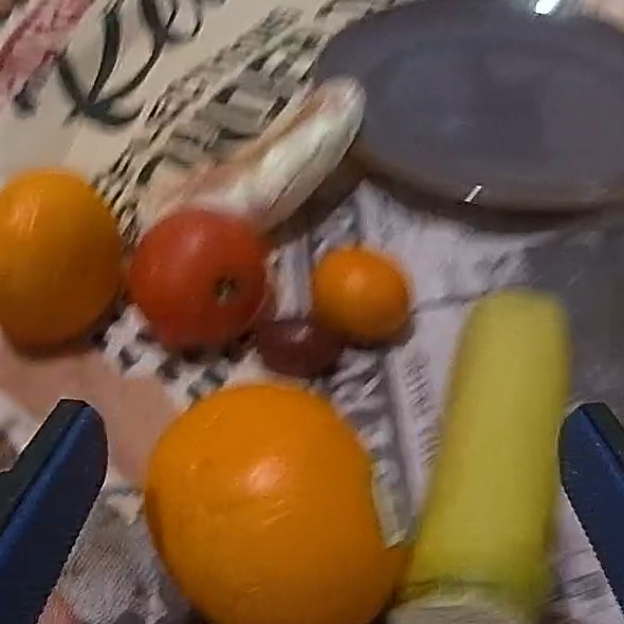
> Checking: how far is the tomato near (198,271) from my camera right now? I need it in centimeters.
roughly 20.7 centimeters
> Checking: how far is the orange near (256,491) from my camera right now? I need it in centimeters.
roughly 12.7 centimeters
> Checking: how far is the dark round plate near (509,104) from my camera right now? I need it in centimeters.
roughly 31.2 centimeters
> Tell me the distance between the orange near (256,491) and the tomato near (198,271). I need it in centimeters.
roughly 9.4 centimeters
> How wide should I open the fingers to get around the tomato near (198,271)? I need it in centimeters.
roughly 4.7 centimeters
